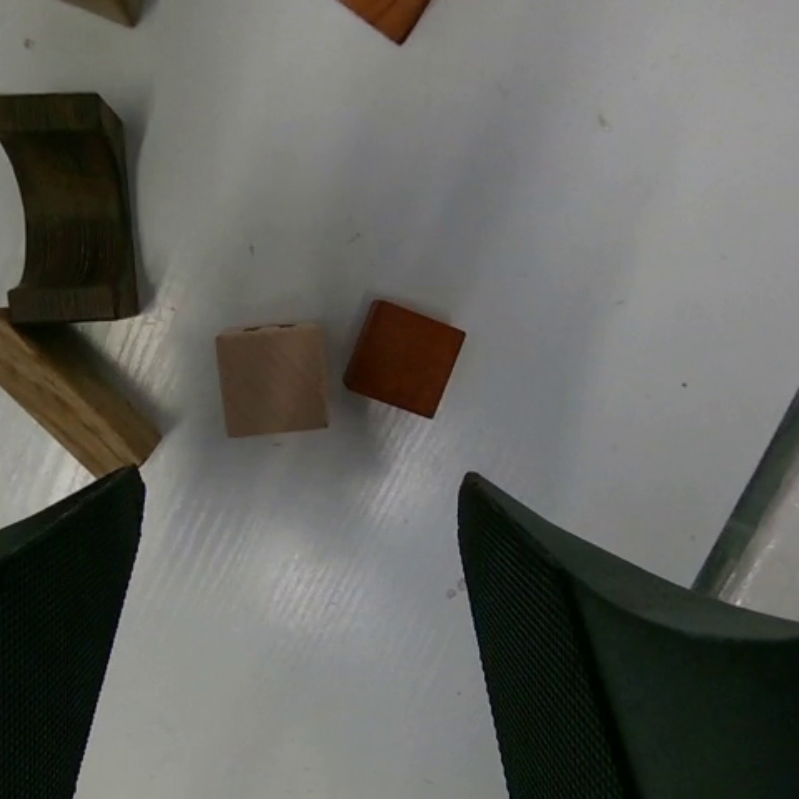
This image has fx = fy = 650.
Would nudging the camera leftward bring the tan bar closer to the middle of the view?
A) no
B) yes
B) yes
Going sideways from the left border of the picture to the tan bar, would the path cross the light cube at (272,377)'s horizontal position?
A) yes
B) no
B) no
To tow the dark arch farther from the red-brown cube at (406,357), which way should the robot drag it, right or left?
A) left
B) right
A) left
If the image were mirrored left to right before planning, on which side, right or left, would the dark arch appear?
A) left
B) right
B) right
